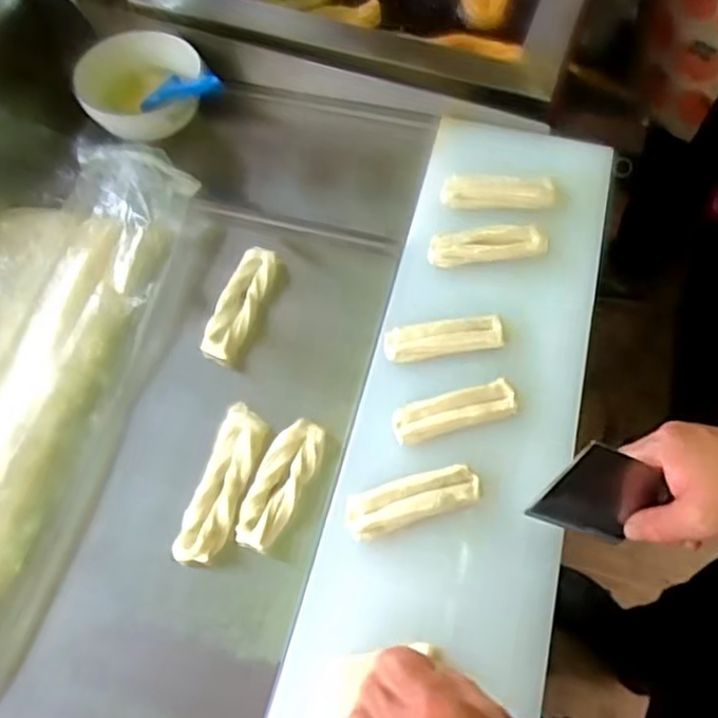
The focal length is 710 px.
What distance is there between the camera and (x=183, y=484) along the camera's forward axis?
0.61m

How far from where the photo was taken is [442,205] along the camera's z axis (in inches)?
28.02

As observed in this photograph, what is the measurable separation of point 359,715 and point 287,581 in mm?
171

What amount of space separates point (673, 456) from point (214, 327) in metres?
0.40

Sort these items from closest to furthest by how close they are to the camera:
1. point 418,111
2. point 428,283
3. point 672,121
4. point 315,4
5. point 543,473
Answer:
point 543,473 < point 428,283 < point 418,111 < point 315,4 < point 672,121

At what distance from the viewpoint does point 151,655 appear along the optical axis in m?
0.55

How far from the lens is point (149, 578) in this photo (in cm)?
56.3

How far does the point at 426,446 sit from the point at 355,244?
0.748 feet

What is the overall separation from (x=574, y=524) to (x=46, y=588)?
39.7 centimetres

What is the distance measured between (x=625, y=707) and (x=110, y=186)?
1.20 meters

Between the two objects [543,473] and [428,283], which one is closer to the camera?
[543,473]

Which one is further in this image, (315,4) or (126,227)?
(315,4)

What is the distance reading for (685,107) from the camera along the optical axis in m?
1.25

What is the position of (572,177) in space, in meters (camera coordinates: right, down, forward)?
(0.224, -0.190, 0.746)

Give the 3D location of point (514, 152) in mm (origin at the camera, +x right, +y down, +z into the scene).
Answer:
(166, -220, 758)

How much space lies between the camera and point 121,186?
0.69 m

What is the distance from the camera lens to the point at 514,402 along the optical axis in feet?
1.99

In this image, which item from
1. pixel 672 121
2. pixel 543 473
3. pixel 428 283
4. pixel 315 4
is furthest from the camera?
pixel 672 121

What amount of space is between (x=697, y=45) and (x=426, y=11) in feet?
1.44

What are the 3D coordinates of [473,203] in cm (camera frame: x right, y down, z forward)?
(11.5, -15.6, 71.2)

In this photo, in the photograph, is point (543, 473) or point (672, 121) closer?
point (543, 473)

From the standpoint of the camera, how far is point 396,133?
816mm

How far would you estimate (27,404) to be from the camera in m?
0.59
